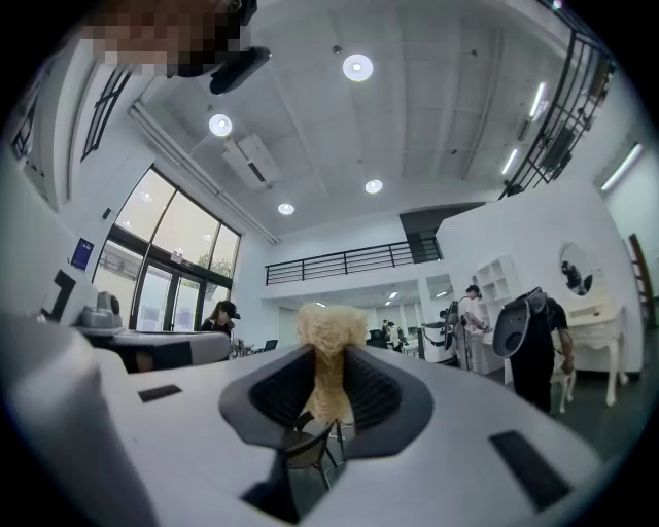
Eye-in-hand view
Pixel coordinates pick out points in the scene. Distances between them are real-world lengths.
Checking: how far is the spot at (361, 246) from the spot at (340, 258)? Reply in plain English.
Best guess: 0.82 metres.

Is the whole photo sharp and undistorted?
No, it has strong fisheye distortion, dark corners and a pixelated patch at the top left.

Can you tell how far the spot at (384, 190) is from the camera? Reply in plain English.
Looks like 5.29 metres.

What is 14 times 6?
14 times 6 is 84.

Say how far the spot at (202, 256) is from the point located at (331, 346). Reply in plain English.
Around 4.78 metres, point to point.

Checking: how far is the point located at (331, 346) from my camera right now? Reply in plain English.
I'd say 0.10 metres.

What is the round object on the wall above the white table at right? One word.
Mirror

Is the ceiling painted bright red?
No, it's whitish grey.

